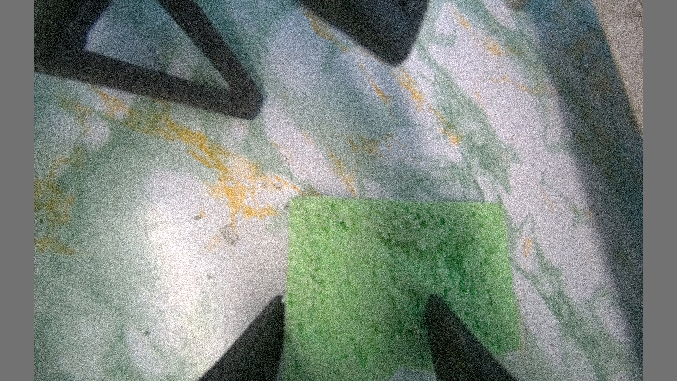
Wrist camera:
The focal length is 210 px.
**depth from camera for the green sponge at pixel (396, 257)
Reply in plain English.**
Depth: 93 mm.

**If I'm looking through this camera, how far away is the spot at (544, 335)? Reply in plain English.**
134 mm.

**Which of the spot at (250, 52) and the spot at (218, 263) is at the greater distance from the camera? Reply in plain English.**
My answer is the spot at (250, 52).

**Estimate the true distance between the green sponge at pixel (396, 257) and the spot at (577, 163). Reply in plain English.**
Approximately 188 mm.

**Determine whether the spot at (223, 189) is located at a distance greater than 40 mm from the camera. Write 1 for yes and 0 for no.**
1

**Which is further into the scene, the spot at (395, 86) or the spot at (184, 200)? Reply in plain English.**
My answer is the spot at (395, 86).

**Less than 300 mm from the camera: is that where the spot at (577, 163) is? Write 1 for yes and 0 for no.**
1

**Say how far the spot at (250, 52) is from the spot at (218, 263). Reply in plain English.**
Straight line: 106 mm.

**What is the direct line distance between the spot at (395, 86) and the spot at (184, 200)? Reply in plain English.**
approx 133 mm

